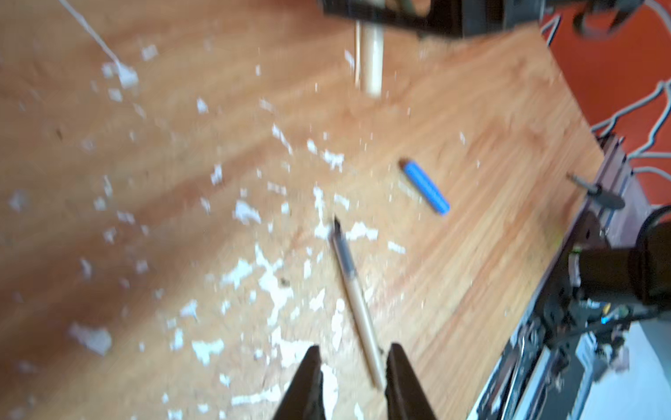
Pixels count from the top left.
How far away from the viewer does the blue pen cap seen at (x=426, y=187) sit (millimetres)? Estimated at 268 mm.
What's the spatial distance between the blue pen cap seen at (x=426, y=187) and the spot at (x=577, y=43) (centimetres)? Roughly 47.3 cm.
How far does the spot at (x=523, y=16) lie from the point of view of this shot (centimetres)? Somewhere near 10.1 cm.
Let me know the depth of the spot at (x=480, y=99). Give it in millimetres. Roughly 341 mm.
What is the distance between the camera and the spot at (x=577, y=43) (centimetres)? The camera is 48.0 cm from the spot at (x=577, y=43).
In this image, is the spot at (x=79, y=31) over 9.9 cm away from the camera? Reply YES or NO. YES
